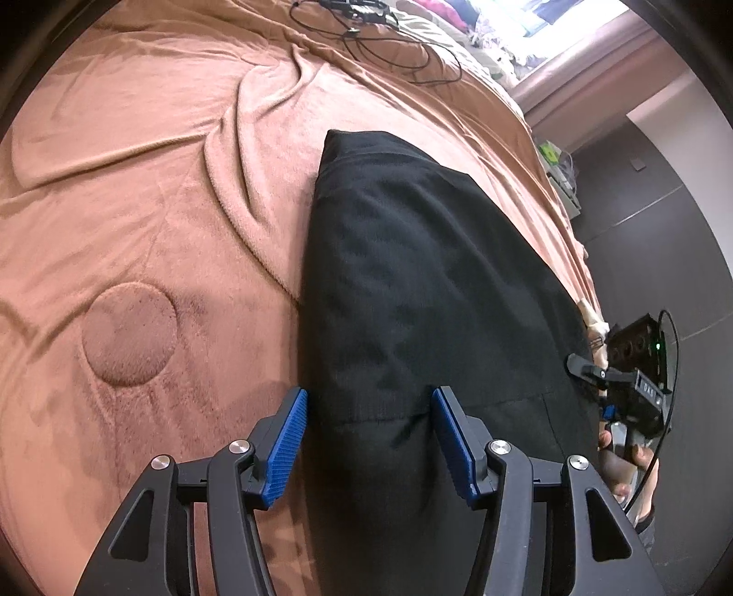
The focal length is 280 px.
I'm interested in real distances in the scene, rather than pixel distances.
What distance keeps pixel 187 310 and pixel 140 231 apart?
2.06 inches

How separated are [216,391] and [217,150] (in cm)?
15.4

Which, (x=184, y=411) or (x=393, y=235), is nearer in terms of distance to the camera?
(x=184, y=411)

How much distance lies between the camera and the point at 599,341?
14.69 inches

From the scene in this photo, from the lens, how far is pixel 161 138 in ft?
0.398

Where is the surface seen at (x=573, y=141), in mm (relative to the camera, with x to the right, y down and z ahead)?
(1270, -1087, 1123)

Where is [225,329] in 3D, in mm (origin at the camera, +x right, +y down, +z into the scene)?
(-64, 5, 116)

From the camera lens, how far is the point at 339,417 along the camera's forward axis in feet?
0.349

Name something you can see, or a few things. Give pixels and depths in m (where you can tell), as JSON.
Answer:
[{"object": "dark floor", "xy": [664, 239]}, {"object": "black garment", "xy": [412, 275], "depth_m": 0.142}, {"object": "brown blanket", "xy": [161, 184], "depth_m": 0.117}]

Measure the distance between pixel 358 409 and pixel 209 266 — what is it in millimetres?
98

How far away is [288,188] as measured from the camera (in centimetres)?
16.8

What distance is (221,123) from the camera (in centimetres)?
15.5

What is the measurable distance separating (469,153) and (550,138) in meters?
1.446

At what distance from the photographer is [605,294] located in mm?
1107

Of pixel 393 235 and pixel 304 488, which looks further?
pixel 393 235

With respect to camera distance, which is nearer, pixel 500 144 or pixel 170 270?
pixel 170 270

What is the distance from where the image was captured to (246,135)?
15.8cm

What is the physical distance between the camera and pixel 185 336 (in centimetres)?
10.3
